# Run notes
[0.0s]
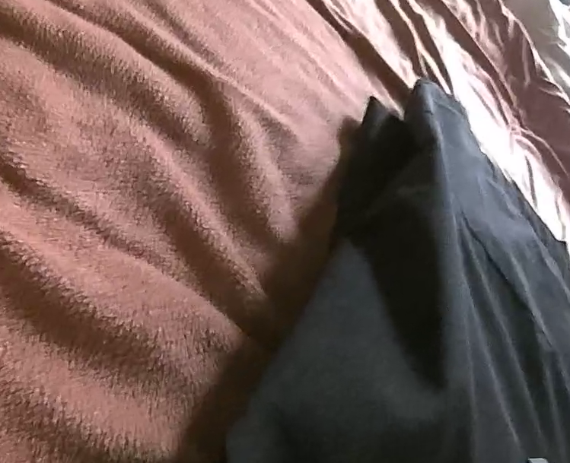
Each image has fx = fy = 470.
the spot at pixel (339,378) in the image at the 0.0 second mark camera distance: 12 centimetres
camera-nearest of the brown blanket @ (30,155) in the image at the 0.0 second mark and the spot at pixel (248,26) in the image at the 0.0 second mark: The brown blanket @ (30,155) in the image at the 0.0 second mark
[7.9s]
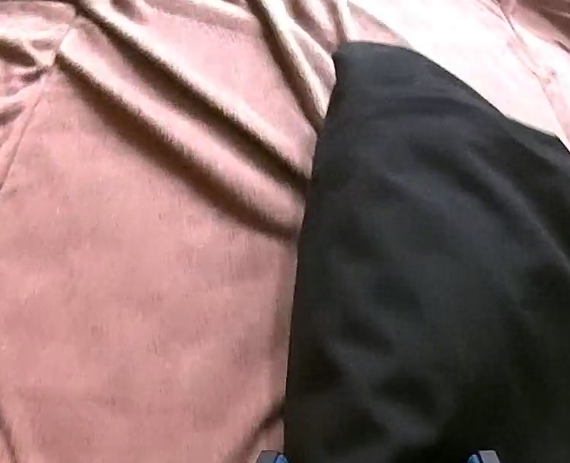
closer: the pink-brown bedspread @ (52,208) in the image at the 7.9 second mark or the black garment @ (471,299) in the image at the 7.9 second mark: The black garment
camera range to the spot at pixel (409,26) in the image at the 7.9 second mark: 31 centimetres
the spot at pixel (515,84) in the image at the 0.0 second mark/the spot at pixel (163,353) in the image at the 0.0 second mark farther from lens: The spot at pixel (515,84) in the image at the 0.0 second mark
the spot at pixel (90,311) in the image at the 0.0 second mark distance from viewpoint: 11 centimetres
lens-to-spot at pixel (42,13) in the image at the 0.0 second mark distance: 14 centimetres
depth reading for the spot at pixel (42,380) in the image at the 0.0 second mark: 9 centimetres
